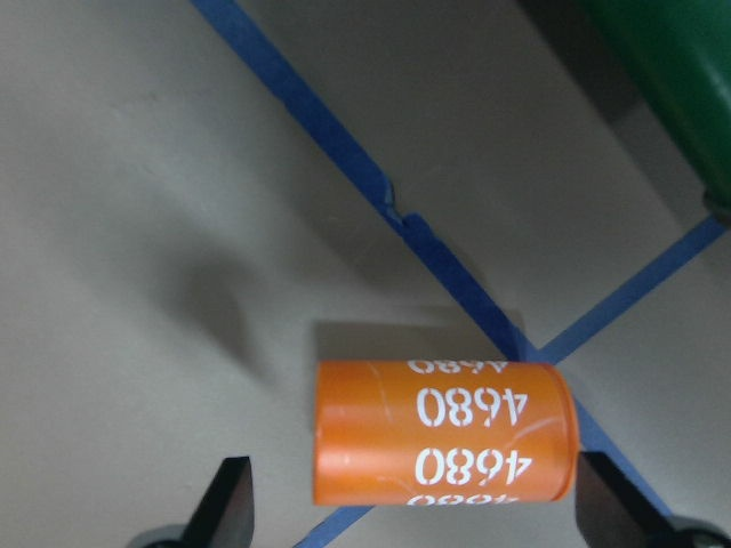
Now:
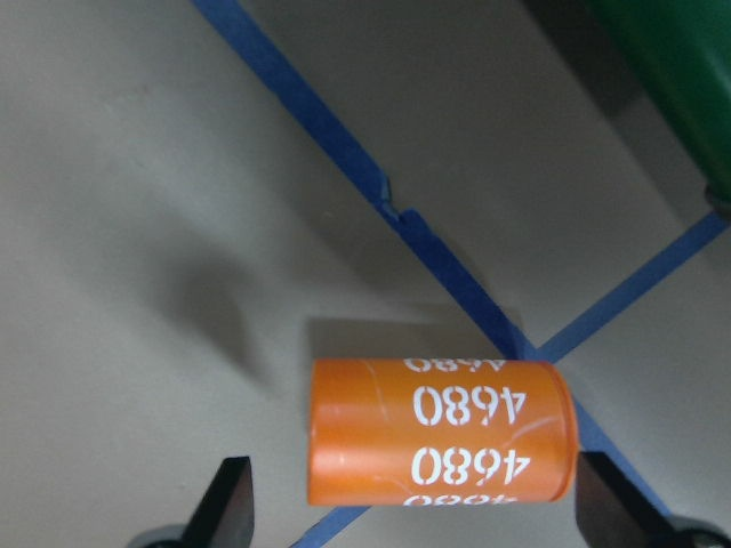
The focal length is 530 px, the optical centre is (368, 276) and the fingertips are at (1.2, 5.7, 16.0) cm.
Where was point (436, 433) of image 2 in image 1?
[439, 434]
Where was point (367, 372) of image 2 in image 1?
[371, 374]
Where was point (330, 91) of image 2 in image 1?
[335, 98]
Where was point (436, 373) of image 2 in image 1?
[440, 375]
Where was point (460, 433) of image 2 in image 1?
[463, 434]
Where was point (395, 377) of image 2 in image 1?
[399, 379]
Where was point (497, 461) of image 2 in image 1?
[499, 462]
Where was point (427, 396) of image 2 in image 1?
[431, 398]
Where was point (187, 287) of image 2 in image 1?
[194, 289]
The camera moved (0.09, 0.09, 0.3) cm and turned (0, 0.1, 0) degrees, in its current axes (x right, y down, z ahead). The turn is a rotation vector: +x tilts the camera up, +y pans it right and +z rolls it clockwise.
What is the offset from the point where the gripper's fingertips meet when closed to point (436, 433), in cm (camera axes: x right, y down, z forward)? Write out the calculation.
Same point in image 1: (439, 434)
Lens distortion: small
With the camera's turn undone = (439, 434) rotated by (0, -0.1, 0) degrees = (438, 434)
Shift in x = 438 - 436 = 2 px, too small to triangulate
Depth by eye ≈ 15.5 cm
Right of the camera = (x - centre x) × depth / focal length = (436 - 368) × 15.5 / 530 = 2.0 cm
Down from the camera = (y - centre y) × depth / focal length = (433 - 276) × 15.5 / 530 = 4.6 cm
From the fingertips = (right, down, depth) - fingertips = (2.0, 4.6, 15.5) - (1.2, 5.7, 16.0) = (0.8, -1.1, -0.5) cm
Is that point where the fingertips would close? maybe
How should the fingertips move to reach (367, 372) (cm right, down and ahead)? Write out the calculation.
Same point in image 1: (371, 374)
Lens distortion: small
With the camera's turn undone = (371, 374) rotated by (0, -0.1, 0) degrees = (370, 374)
Shift in x = 370 - 367 = 3 px, too small to triangulate
Depth by eye ≈ 16.3 cm
Right of the camera = (x - centre x) × depth / focal length = (367 - 368) × 16.3 / 530 = 0.0 cm
Down from the camera = (y - centre y) × depth / focal length = (372 - 276) × 16.3 / 530 = 3.0 cm
From the fingertips = (right, down, depth) - fingertips = (0.0, 3.0, 16.3) - (1.2, 5.7, 16.0) = (-1.2, -2.7, 0.3) cm
Is that point where the fingertips would close? no
